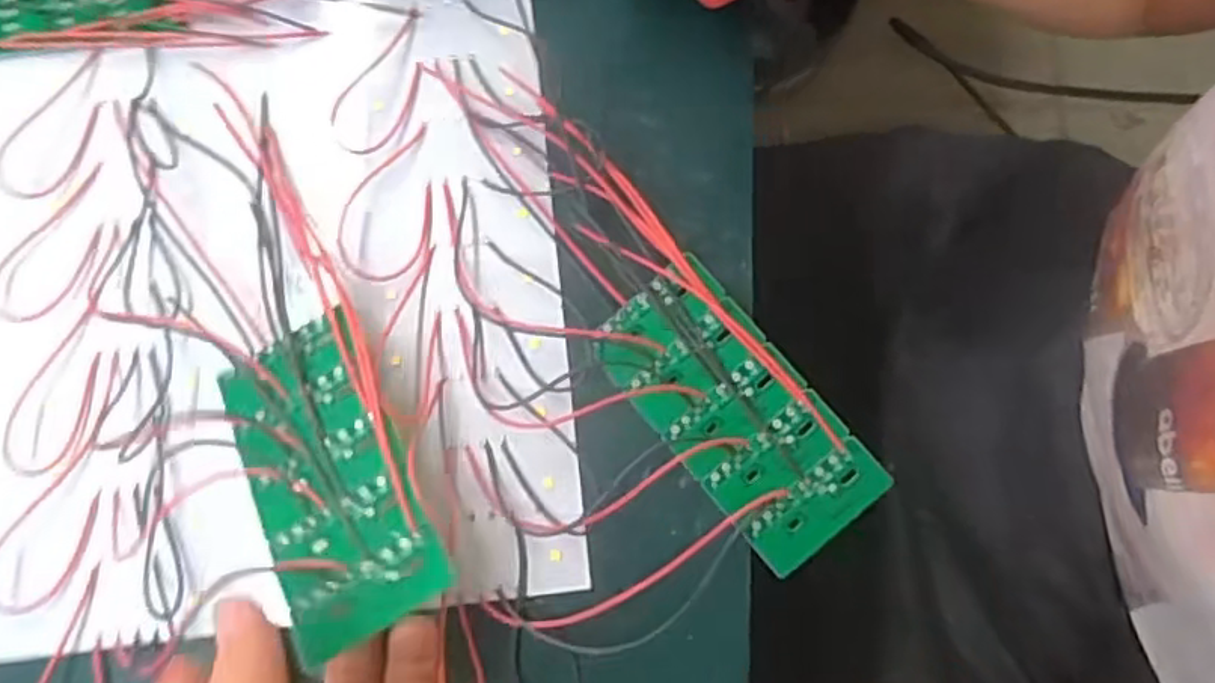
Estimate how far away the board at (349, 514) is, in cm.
25.7
